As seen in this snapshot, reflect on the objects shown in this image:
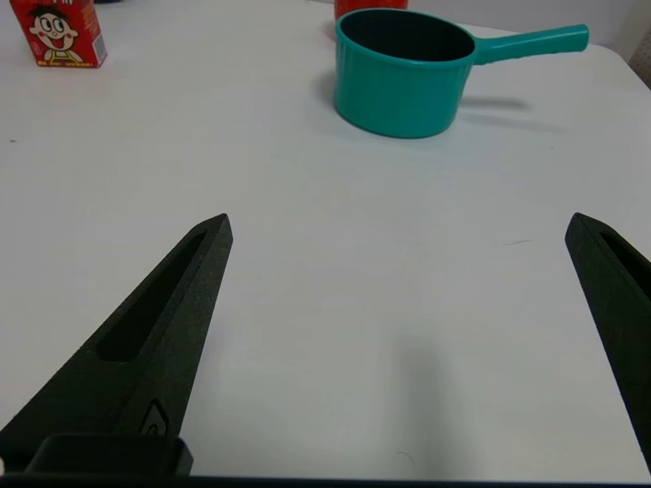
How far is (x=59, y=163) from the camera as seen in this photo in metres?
0.29

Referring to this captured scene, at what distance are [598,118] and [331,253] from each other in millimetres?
323

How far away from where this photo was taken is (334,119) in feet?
1.18

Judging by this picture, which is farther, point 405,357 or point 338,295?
point 338,295

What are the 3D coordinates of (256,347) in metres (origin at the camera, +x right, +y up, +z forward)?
(-0.031, -0.048, 0.206)

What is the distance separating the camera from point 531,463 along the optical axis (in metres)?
0.17

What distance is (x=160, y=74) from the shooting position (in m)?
0.39

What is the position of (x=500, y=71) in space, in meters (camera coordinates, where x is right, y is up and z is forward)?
(0.188, 0.186, 0.459)

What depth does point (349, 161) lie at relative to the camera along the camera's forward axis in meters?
0.32

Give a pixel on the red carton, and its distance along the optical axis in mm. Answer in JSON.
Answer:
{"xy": [59, 32], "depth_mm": 367}

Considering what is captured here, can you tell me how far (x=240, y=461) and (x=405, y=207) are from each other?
0.585 feet

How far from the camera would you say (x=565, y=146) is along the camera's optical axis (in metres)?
0.36

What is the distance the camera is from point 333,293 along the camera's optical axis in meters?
0.23

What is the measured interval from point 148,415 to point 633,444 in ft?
0.66

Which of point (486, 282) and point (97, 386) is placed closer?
point (97, 386)

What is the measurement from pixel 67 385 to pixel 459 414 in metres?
0.16

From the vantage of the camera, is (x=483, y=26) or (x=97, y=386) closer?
(x=97, y=386)

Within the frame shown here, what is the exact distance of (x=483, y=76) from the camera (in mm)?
446
